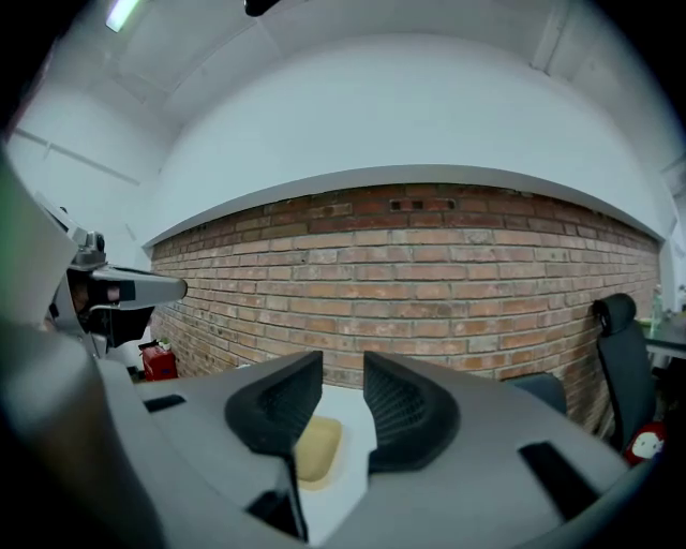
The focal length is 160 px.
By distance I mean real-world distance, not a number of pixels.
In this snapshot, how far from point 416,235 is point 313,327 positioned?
18.14 inches

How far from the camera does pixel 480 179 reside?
370mm

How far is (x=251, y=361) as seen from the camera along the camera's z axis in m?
0.60

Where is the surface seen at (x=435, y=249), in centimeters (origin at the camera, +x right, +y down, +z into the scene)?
(29.2, -7.4, 46.3)

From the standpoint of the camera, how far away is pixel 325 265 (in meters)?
0.55

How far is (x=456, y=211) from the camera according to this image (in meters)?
0.45

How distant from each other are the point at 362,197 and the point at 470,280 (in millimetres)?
449

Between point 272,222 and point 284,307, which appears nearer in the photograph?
point 284,307

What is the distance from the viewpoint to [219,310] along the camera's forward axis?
67.7cm

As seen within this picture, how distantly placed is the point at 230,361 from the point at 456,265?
1015 millimetres

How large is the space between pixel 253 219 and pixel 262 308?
405 mm

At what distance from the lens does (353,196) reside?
0.55m

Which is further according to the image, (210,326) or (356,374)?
(210,326)

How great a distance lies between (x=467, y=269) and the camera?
1.409 ft

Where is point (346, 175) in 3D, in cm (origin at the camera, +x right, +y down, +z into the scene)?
(1.3, -29.2, 44.0)

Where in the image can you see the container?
[316, 451]

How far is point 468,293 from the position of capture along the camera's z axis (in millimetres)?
421

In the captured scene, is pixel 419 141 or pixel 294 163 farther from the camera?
pixel 294 163
